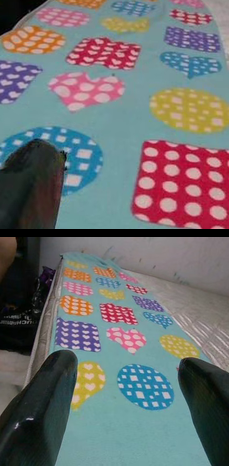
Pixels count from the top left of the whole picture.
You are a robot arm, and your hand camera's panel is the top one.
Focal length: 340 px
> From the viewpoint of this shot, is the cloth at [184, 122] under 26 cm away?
No.
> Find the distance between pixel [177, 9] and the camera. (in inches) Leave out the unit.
39.5
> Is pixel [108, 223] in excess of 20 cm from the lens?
Yes.
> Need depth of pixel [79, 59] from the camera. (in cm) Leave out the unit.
67.2
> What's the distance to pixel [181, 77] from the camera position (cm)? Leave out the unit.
64.4
